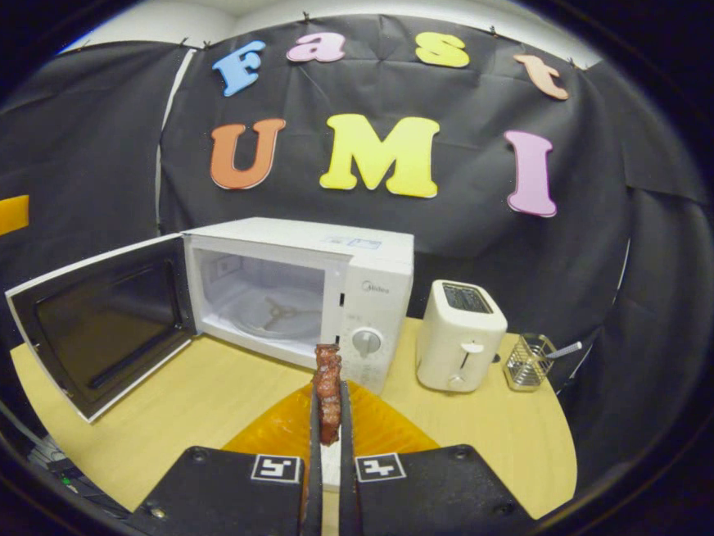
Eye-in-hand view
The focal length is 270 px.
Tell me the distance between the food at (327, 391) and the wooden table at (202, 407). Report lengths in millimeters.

approximately 326 mm

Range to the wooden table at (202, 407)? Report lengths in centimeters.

approximately 29.0 cm

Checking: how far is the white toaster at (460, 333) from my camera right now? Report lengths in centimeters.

approximately 37.7 cm

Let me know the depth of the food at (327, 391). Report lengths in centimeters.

approximately 11.4 cm

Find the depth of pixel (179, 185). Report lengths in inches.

approximately 32.2 in

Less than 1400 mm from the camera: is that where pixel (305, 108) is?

yes

